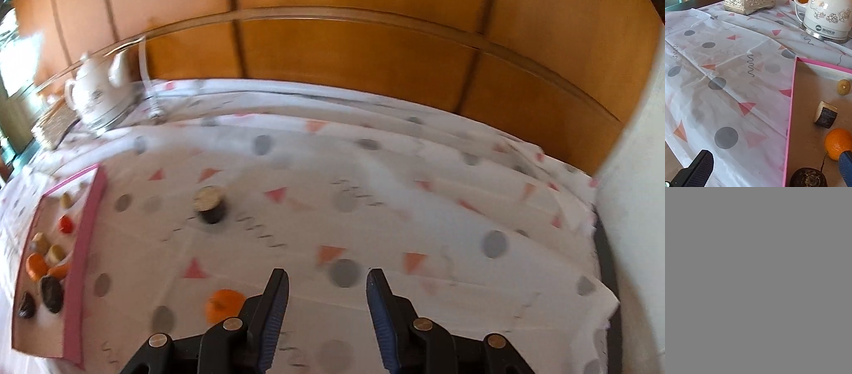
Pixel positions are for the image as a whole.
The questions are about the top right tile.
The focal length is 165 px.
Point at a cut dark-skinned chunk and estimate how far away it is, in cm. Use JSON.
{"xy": [825, 114], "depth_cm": 21.1}
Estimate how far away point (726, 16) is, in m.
0.465
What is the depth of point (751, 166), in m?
0.184
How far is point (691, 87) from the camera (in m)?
0.247
